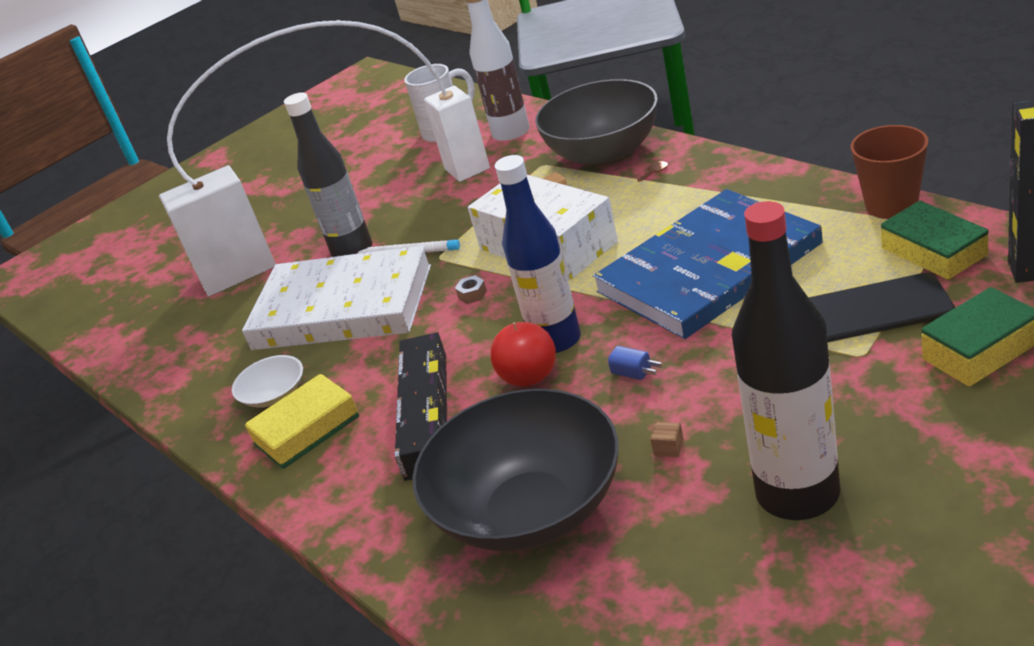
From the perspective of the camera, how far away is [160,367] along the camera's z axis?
4.746 ft

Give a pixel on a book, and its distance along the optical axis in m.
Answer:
(338, 299), 1.420 m

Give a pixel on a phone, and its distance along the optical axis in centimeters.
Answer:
(882, 306), 120.2 centimeters

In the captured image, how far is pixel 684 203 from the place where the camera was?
1.469 meters

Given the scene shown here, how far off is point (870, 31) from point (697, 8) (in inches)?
27.94

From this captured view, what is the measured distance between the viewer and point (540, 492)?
1.107 m

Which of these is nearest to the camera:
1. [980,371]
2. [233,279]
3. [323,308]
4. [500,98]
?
[980,371]

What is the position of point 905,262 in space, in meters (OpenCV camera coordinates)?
(0.432, -0.068, 1.267)

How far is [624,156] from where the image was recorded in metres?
1.580

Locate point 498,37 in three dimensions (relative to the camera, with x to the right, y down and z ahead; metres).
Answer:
(-0.026, -0.414, 1.651)

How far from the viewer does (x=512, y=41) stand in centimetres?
434.8

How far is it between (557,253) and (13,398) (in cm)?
240.1

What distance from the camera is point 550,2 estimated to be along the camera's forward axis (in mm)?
4579

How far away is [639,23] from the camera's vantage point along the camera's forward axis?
3039 millimetres

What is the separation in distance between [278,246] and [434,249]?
0.861 feet

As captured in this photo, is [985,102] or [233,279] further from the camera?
[985,102]

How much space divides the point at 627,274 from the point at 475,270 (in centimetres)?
22.5

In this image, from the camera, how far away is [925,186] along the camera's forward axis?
2943mm

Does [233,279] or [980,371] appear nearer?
[980,371]
